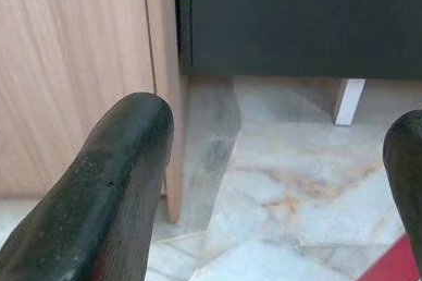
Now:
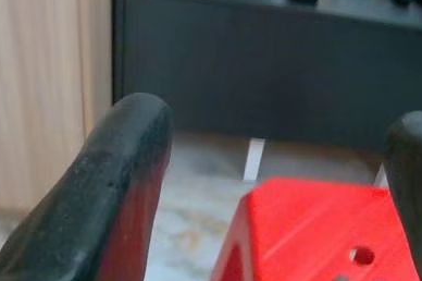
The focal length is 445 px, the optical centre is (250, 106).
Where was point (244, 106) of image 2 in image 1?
[353, 36]
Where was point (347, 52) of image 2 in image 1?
out of view
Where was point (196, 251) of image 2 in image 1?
[297, 221]
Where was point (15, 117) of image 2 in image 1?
[60, 82]
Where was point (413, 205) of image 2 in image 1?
on the gripper
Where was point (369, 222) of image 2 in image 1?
out of view
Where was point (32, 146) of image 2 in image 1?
[86, 118]
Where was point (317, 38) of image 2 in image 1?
out of view
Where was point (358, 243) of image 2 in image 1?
out of view
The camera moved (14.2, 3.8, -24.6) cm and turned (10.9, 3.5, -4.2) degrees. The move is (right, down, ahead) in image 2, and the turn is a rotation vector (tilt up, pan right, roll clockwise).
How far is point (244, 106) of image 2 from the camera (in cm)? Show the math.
In image 1: (353, 36)
Lens distortion: small
Corrected for the turn = (353, 36) rotated by (-10.9, -3.5, 4.2) degrees = (325, 128)
Parallax in x = 325 - 244 = 81 px
Pixels from centre = 325 - 250 = 75 px
Depth = (focal length * move right - pixels from centre * move ahead) / parallax = (445 * 14.2 - 75 * (-24.6)) / 81 = (6319 - (-1845)) / 81 = 8164 / 81 = 100.8 cm
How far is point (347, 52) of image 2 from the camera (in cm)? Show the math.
In image 1: out of view, so can't triangulate
Depth by eye: about 94.6 cm
